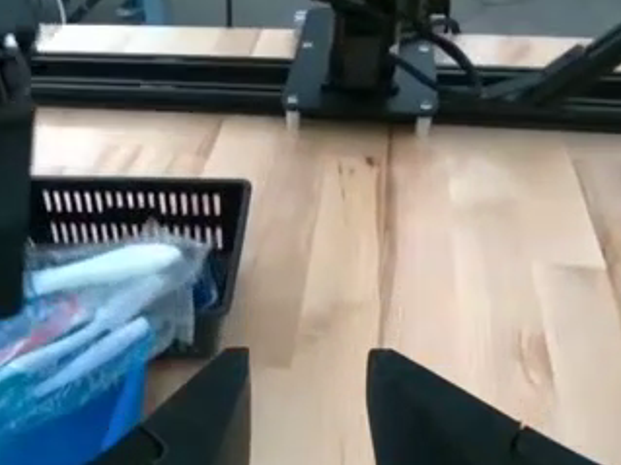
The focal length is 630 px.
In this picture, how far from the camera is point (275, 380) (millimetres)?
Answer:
333
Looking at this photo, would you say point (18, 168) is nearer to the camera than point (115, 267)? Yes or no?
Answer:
Yes.
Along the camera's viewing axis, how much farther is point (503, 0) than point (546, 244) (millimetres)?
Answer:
2520
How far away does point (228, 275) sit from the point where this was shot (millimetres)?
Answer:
320
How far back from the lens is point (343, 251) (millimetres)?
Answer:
414
